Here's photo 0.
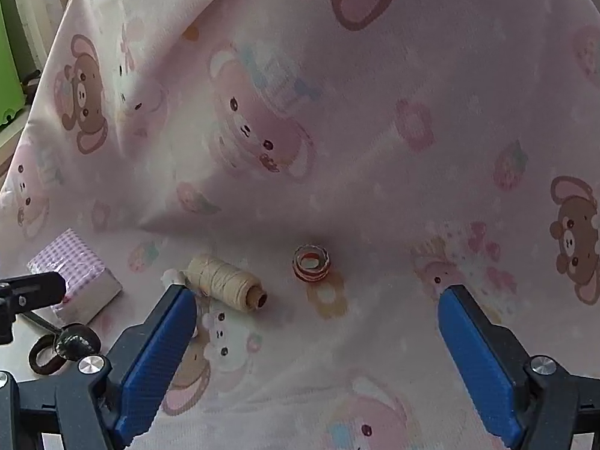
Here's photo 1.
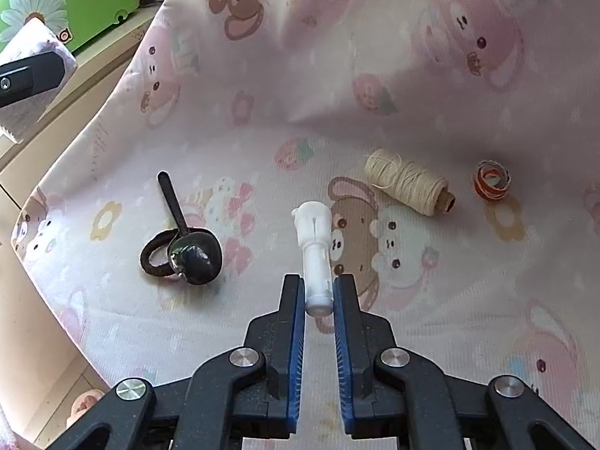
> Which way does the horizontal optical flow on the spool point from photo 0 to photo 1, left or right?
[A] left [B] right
[B] right
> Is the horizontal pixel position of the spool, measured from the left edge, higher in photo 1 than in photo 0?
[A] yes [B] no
[A] yes
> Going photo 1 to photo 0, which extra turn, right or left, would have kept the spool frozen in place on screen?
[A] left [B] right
[A] left
